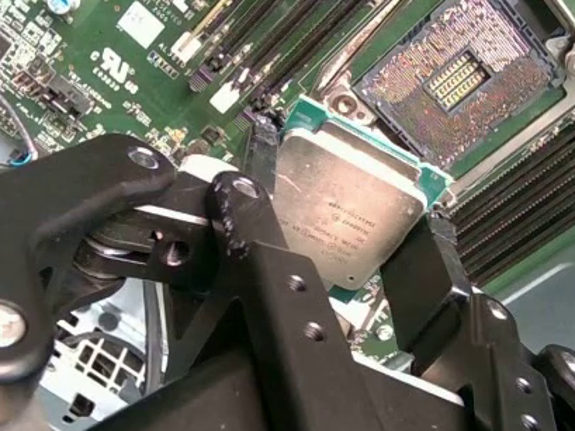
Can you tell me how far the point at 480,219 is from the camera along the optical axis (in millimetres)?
230

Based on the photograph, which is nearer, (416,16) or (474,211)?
(416,16)

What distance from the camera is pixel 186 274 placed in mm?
114

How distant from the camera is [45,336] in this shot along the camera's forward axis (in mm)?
65

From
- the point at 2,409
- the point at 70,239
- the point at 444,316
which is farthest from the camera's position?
the point at 444,316

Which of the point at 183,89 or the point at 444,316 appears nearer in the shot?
the point at 444,316

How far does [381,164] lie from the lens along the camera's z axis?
145 mm

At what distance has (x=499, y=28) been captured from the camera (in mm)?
192

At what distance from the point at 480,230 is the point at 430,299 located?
0.117 metres

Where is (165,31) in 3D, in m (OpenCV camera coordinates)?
(-0.044, -0.066, 0.203)

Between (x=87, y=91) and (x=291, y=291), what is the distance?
6.37 inches

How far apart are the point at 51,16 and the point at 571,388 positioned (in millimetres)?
201

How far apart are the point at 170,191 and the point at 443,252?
0.066 m

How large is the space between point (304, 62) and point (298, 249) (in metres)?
0.081

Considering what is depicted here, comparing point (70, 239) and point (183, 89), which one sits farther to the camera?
point (183, 89)

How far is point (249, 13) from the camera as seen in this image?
0.195 meters

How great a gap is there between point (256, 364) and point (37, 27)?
0.178 meters

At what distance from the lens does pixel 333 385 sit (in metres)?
0.072

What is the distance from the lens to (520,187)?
0.728 ft

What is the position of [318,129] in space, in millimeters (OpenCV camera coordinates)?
(8, -22, 144)

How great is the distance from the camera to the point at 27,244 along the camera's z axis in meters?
0.076

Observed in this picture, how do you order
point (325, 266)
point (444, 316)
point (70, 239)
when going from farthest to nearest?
1. point (325, 266)
2. point (444, 316)
3. point (70, 239)

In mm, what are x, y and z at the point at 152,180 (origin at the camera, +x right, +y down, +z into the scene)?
(-25, -7, 105)
